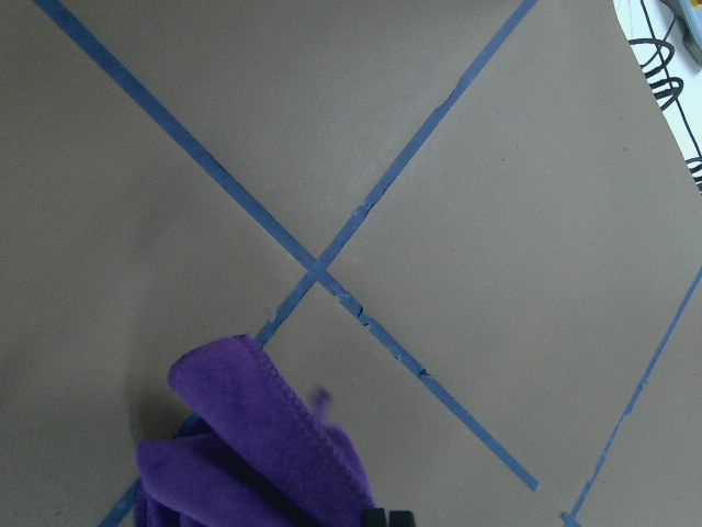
please estimate depth for the point at (429, 312)
Reply in plain English. 411 millimetres from the camera.
quick check: the point at (267, 115) or the point at (661, 37) closer to cam? Reply in plain English. It's the point at (267, 115).
is the point at (303, 396) nearer to camera compared to the point at (174, 326)
Answer yes or no. No.
How far does the point at (303, 396) sit from the point at (267, 115)? Reply in plain English. Straight line: 192 millimetres.
the depth at the point at (368, 374)? Reply in plain English. Maybe 385 millimetres.
